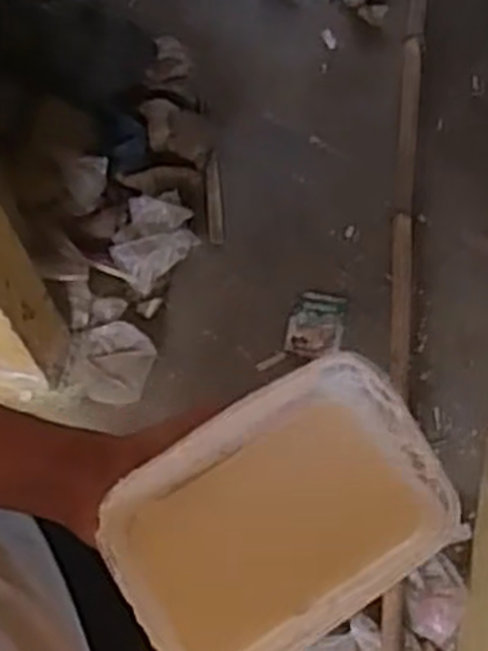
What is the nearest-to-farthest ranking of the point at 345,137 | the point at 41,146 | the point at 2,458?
the point at 2,458 → the point at 41,146 → the point at 345,137

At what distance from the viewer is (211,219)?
65.78 inches

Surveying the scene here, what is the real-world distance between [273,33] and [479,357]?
0.761m

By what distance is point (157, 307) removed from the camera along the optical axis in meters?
1.601

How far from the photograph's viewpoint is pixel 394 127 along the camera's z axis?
5.725 ft

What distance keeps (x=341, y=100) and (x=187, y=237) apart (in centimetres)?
42.3

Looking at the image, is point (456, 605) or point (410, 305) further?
point (410, 305)

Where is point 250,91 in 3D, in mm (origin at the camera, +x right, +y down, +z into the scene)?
(14, -439, 1793)

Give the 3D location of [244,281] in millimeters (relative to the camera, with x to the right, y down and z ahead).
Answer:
(1, -76, 1638)

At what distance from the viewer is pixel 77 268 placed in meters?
1.512

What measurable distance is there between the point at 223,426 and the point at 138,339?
1101mm

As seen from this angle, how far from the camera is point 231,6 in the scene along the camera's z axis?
186.3 centimetres

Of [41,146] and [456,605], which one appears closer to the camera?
[456,605]

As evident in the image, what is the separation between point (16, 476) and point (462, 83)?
5.031ft

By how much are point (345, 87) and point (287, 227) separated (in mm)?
312

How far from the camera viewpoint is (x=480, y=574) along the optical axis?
1233 mm

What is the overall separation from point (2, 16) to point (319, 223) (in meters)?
0.630

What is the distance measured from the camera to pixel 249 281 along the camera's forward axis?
163.7cm

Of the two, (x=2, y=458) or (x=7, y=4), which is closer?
(x=2, y=458)

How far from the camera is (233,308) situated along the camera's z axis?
1.614m

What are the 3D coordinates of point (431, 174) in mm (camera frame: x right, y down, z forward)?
(342, -274, 1707)

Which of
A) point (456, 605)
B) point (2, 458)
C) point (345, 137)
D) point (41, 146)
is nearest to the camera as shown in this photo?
point (2, 458)

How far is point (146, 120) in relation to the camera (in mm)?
1652
